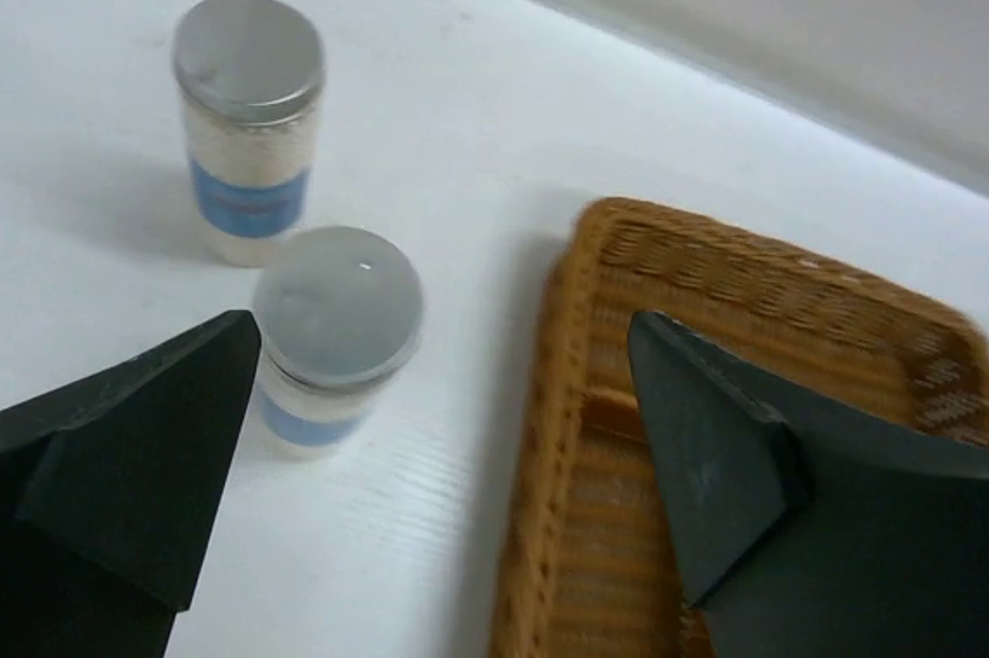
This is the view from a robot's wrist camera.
What is the remaining forward travel for the fingers to reach the wicker tray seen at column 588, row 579 in cm? Just the number.

0.9

What is the remaining forward travel for the fingers to reach the jar seen at column 250, row 56 in cm? Just the number.

14.4

Does the wicker tray sit on the left-hand side of the gripper in this picture? Return a boolean.

False

How much lateral travel brings the tool tip in line with the jar seen at column 250, row 56 in cm? Just the number. Positive means right.

-7.8

